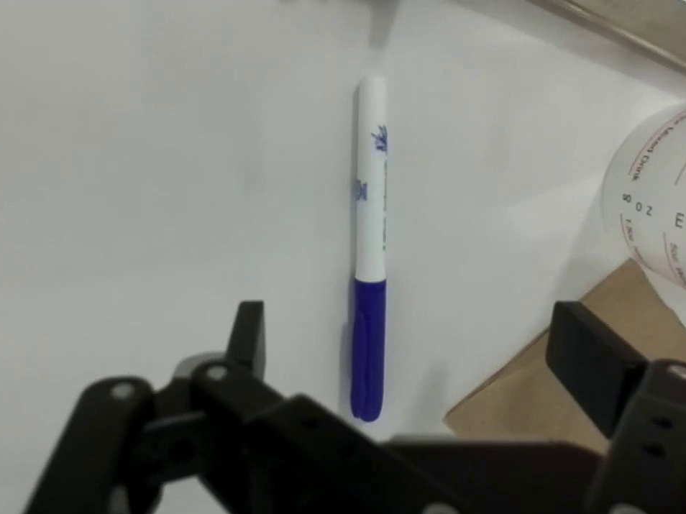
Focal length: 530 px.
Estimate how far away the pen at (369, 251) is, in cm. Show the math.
Actual size ≈ 13.7 cm
Opposite edges: (366, 420), (373, 75)
Apparent size = √((373 − 366)² + (420 − 75)²) = 345 px
Depth = focal length × actual size / apparent size = 530 × 13.7 / 345 = 21.0 cm
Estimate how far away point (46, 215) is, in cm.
18.6
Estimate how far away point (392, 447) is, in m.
0.095
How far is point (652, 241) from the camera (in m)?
0.185
